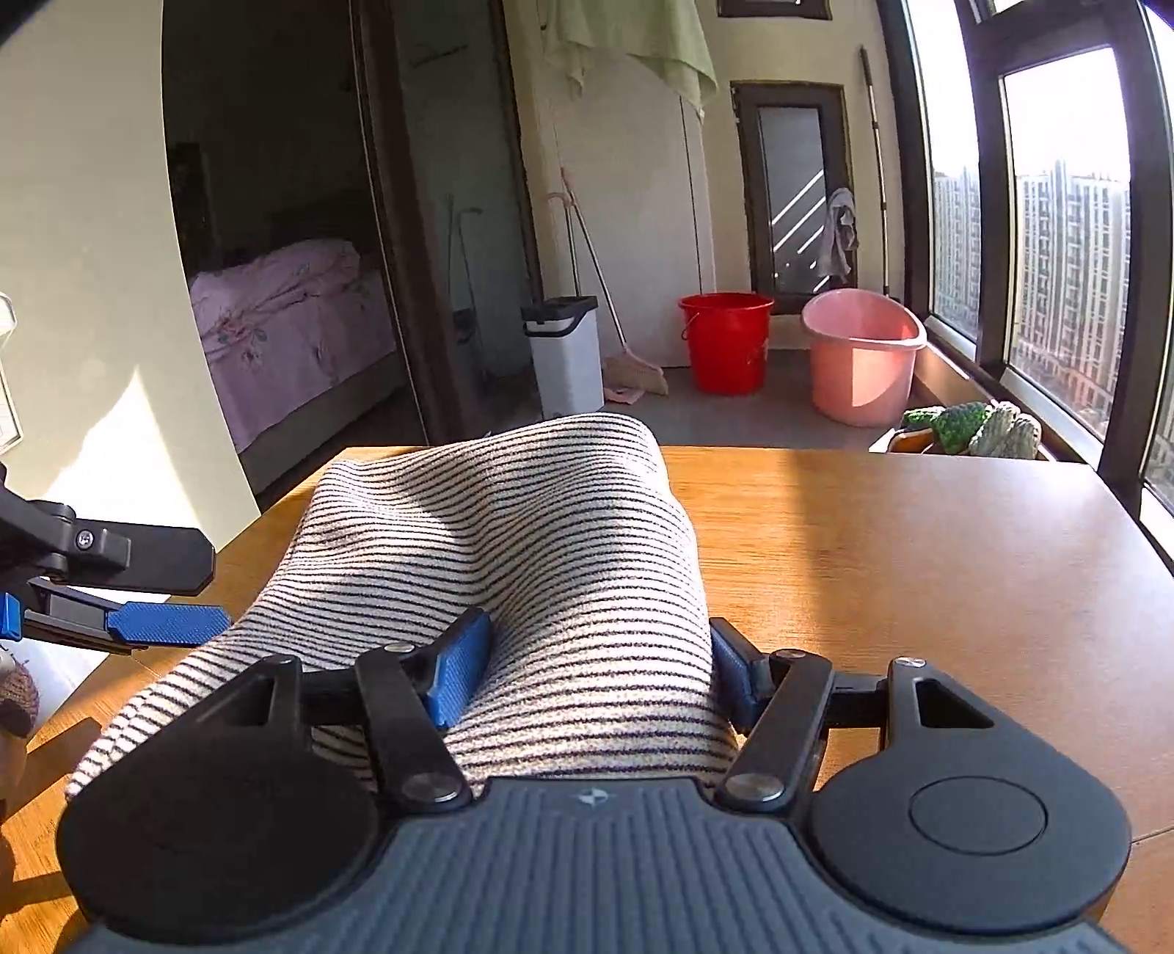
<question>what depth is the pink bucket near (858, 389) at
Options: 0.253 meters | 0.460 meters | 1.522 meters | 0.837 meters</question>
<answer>1.522 meters</answer>
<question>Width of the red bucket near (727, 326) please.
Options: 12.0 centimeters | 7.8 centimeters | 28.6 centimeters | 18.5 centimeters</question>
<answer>28.6 centimeters</answer>
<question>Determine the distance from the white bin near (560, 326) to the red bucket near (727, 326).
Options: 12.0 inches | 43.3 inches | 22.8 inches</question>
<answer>22.8 inches</answer>
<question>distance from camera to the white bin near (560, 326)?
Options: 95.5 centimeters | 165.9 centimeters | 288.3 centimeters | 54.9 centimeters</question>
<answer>165.9 centimeters</answer>
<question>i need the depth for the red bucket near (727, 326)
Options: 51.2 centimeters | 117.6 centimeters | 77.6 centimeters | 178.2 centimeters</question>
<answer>178.2 centimeters</answer>
